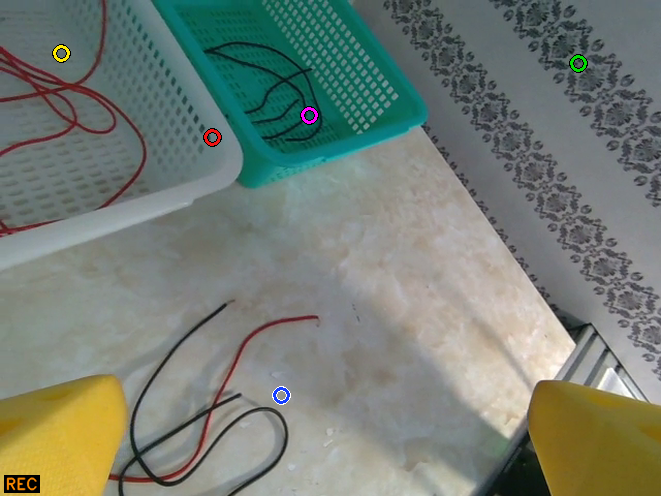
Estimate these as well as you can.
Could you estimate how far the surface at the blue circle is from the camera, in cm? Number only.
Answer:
37.0
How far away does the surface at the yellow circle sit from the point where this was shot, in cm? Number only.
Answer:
40.5
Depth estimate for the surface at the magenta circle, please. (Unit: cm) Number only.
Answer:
54.6
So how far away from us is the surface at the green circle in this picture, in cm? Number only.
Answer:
54.6
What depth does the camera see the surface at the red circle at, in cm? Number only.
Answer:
33.8
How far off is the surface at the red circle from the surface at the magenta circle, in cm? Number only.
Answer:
23.8
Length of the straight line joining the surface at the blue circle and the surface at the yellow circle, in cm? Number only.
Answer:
40.2
